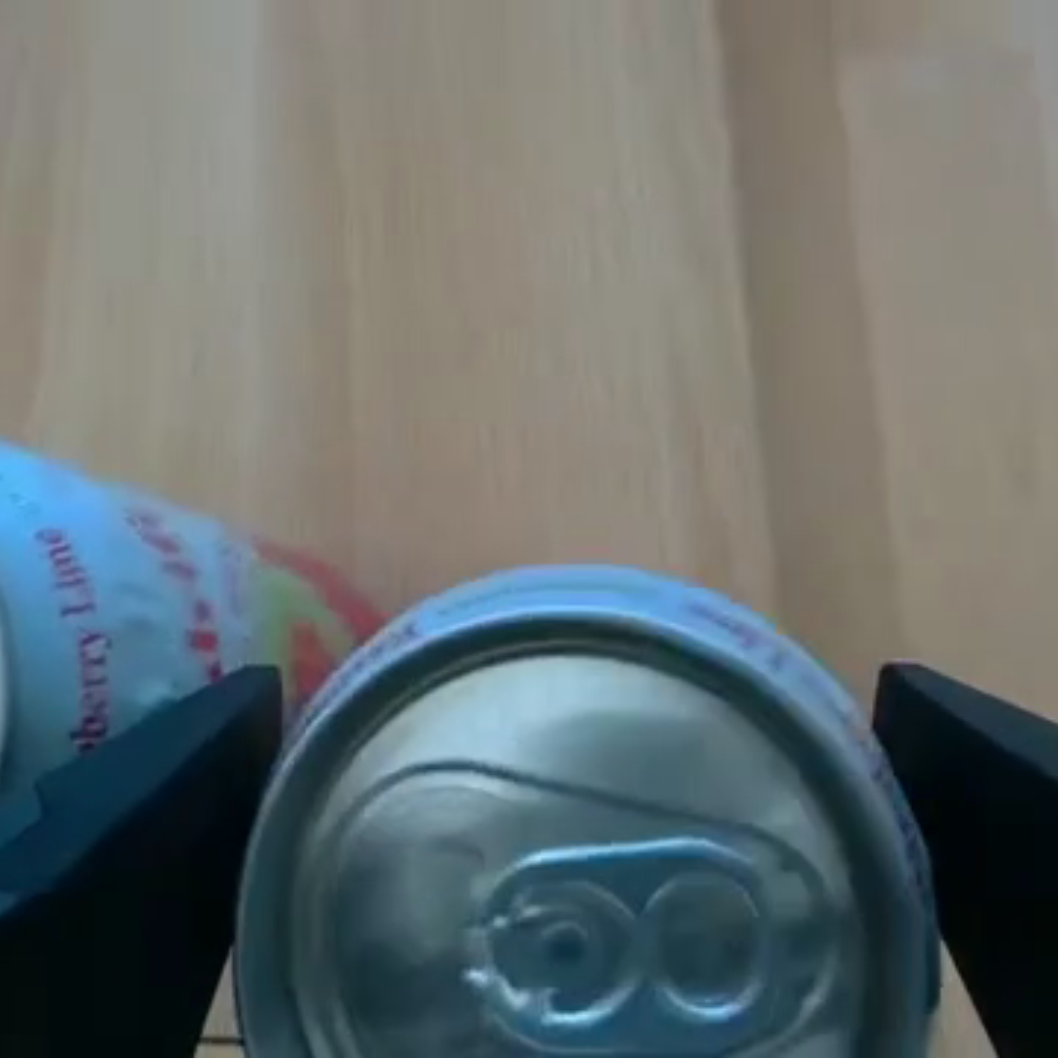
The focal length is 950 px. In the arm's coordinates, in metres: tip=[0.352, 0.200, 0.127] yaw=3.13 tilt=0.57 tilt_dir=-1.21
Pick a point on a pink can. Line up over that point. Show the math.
Pink can: at (577, 880)
Where the gripper would land: (566, 704)
Error right in the image ≈ 0.004 m
Error up in the image ≈ -0.014 m
Image right, in the arm's axes = (cos(yaw), sin(yaw)) = (cos(3.13), sin(3.13)) = (-1.000, 0.012)
Image up, in the arm's axes = (-sin(yaw), cos(yaw)) = (-0.012, -1.000)
Move = error right × image right + error up × image up = 0.004 × (-1.000, 0.012) + (-0.014) × (-0.012, -1.000) = (-0.004, 0.014) m
Goal = tip + move = (0.352, 0.200) + (-0.004, 0.014) = (0.348, 0.214) m
Length of the move = √((-0.004)² + 0.014²) = 0.015 m
Lined up to begin with (within 0.02 m)? 0.015 < 0.02, so yes
